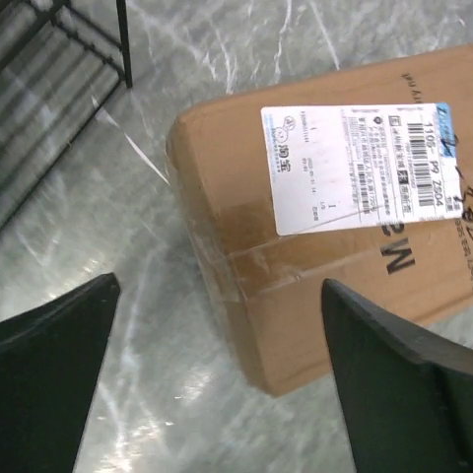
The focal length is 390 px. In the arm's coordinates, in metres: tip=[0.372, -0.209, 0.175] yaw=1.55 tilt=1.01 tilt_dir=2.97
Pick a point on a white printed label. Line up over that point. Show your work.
White printed label: pixel (354, 167)
Where the gripper would land: (179, 283)
Gap right in the picture ≈ 0.093 m
Gap up in the picture ≈ 0.070 m
Picture right, in the arm's axes = (cos(yaw), sin(yaw)) = (cos(1.55), sin(1.55)) = (0.021, 1.000)
Picture up, in the arm's axes = (-sin(yaw), cos(yaw)) = (-1.000, 0.021)
Move = gap right * picture right + gap up * picture up = 0.093 * (0.021, 1.000) + 0.070 * (-1.000, 0.021) = (-0.068, 0.094) m
New position = tip + move = (0.372, -0.209) + (-0.068, 0.094) = (0.304, -0.115) m
Distance to move = sqrt((-0.068)^2 + 0.094^2) = 0.116 m
Lined up to begin with (within 0.02 m)? 0.116 >= 0.02, so no
